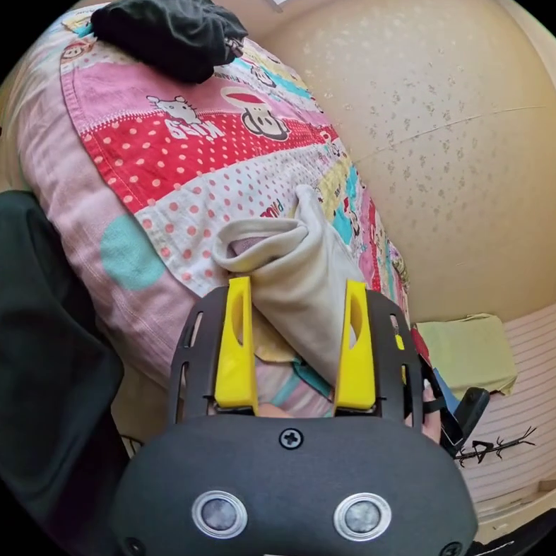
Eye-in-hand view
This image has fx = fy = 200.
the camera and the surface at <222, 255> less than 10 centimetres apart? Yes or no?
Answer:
no
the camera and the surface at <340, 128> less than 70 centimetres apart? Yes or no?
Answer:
no
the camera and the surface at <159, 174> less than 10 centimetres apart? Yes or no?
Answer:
no
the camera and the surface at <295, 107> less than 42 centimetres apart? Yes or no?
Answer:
no
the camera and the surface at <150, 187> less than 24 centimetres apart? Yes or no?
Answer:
yes
